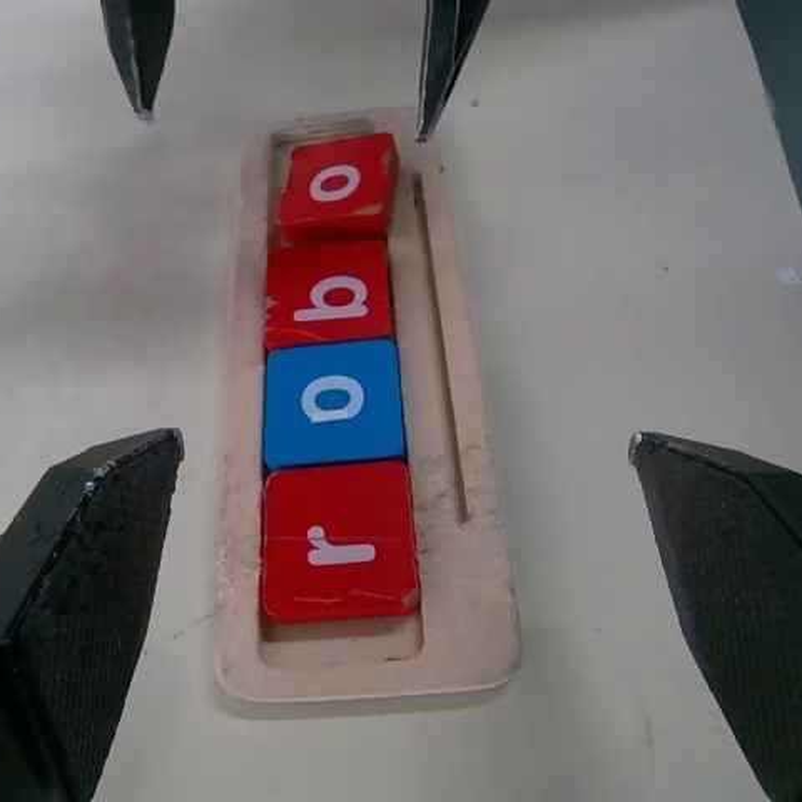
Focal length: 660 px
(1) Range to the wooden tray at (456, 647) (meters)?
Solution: 0.129
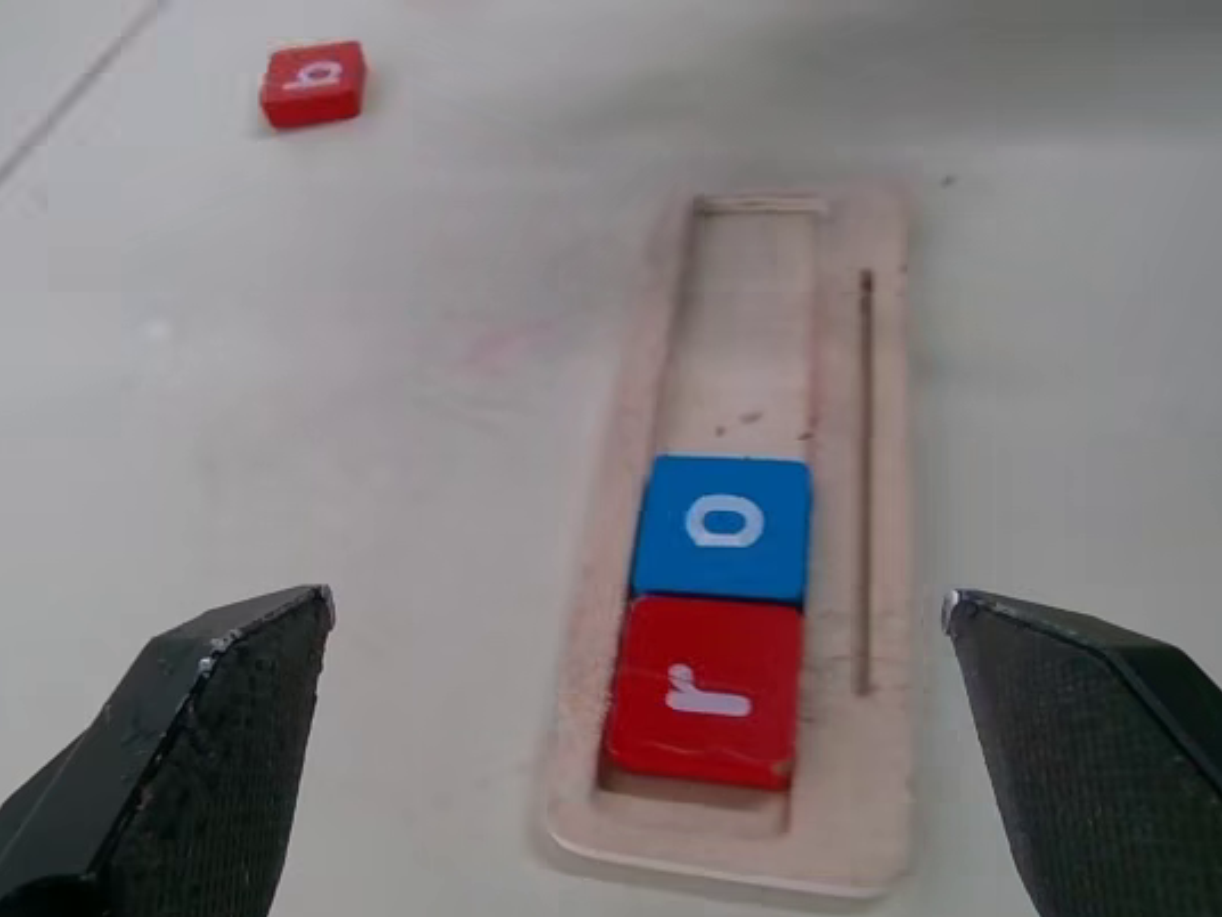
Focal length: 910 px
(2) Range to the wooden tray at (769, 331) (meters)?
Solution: 0.204
